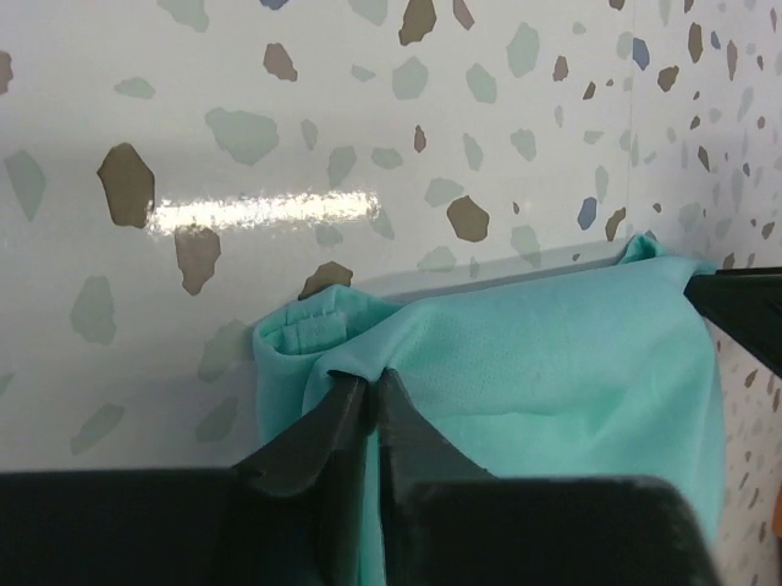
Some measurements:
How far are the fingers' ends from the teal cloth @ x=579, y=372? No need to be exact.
Right now, the teal cloth is 85mm from the gripper tips.

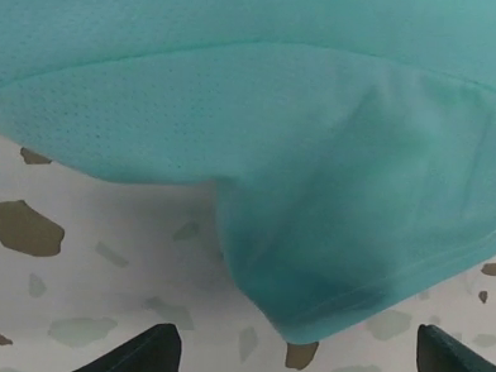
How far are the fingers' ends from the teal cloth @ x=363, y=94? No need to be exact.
Right now, the teal cloth is 72mm from the gripper tips.

